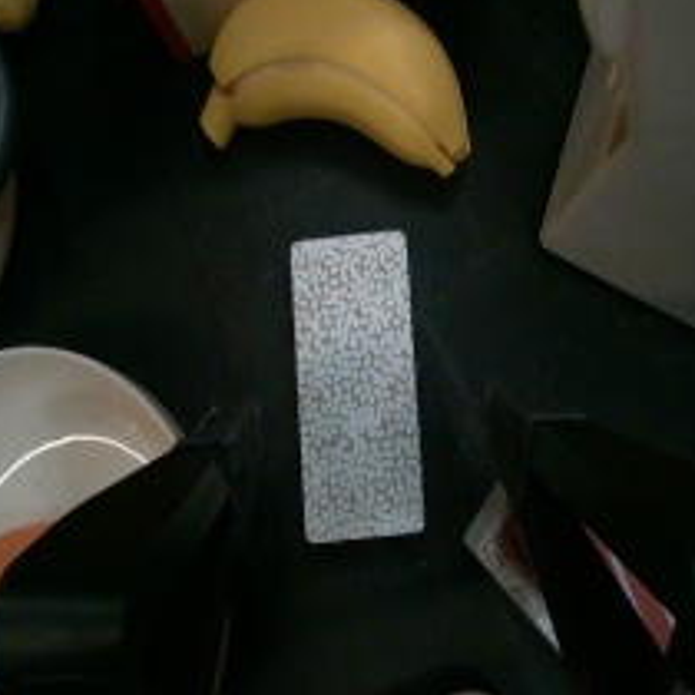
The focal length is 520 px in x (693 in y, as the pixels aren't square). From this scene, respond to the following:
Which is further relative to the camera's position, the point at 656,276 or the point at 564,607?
the point at 656,276

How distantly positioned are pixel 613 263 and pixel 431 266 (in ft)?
0.200

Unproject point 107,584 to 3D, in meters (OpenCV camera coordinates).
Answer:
(-0.033, 0.025, 0.071)

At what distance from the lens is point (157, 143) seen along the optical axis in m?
0.205

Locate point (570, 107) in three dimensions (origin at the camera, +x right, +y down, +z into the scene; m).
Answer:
(0.085, -0.069, 0.198)

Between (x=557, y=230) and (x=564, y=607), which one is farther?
(x=557, y=230)

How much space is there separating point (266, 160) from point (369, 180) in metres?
0.040

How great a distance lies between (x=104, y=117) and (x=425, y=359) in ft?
0.480

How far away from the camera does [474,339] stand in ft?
0.621

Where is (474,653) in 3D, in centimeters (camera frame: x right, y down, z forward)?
(4.4, 7.9, 17.6)

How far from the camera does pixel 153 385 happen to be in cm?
19.3

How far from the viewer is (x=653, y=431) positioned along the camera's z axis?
0.182 meters

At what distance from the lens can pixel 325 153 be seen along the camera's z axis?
0.201m

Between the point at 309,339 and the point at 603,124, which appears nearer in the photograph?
the point at 603,124

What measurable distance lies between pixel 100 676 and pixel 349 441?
0.360 ft

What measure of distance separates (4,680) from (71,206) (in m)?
0.166

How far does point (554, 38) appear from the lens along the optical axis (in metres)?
0.202

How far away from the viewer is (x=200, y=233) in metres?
0.199

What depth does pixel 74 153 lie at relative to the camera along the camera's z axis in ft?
0.676

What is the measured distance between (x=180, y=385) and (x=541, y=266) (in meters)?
0.137

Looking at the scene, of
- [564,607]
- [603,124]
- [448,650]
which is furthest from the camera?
[448,650]

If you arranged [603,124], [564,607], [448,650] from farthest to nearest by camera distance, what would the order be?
[448,650] → [603,124] → [564,607]

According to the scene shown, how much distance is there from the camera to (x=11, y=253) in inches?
7.93
